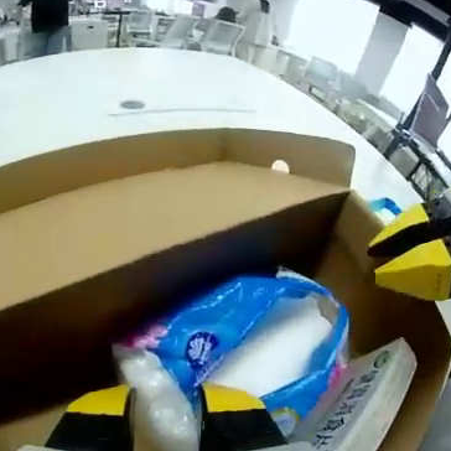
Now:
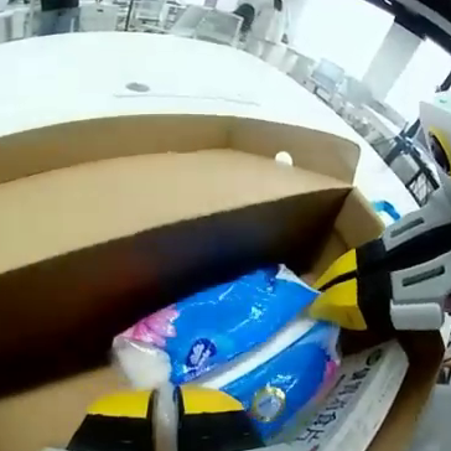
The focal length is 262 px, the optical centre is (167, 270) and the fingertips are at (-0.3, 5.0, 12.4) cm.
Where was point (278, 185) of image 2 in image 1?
[277, 195]
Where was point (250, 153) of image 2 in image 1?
[248, 164]
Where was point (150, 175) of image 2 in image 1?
[149, 196]
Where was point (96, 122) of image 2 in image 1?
[94, 145]
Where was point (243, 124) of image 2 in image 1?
[238, 135]
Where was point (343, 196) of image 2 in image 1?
[342, 200]
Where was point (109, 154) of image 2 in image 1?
[109, 176]
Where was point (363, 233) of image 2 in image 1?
[364, 234]
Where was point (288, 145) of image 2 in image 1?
[283, 153]
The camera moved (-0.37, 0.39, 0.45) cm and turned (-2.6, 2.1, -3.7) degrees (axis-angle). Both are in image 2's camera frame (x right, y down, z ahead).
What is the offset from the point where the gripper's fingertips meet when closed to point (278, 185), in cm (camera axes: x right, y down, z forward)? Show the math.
Same point in image 1: (277, 195)
Lens distortion: too large to triangulate
Depth by eye: about 13.8 cm
Right of the camera: about 6.5 cm
Down from the camera: about -5.0 cm
From the fingertips = (right, down, depth) - fingertips = (6.5, -5.0, 13.8) - (-0.3, 5.0, 12.4) = (6.8, -10.0, 1.4) cm
If I closed now, would that point be between the fingertips? no
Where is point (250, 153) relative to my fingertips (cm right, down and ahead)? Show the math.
Same point in image 1: (248, 164)
Lens distortion: too large to triangulate
Depth by eye: about 24.1 cm
Right of the camera: about 8.6 cm
Down from the camera: about -12.1 cm
From the fingertips = (right, down, depth) - fingertips = (8.6, -12.1, 24.1) - (-0.3, 5.0, 12.4) = (8.9, -17.1, 11.7) cm
If I closed now, would that point be between the fingertips? no
